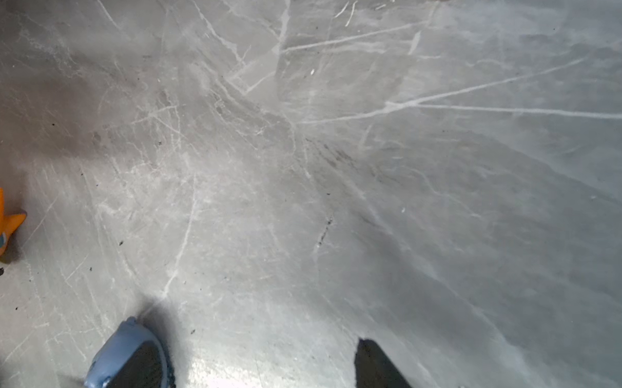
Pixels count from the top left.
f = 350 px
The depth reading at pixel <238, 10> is 7.3 inches.
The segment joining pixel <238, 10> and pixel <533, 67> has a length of 5.7 inches.
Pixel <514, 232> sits 6.2 inches from the camera.
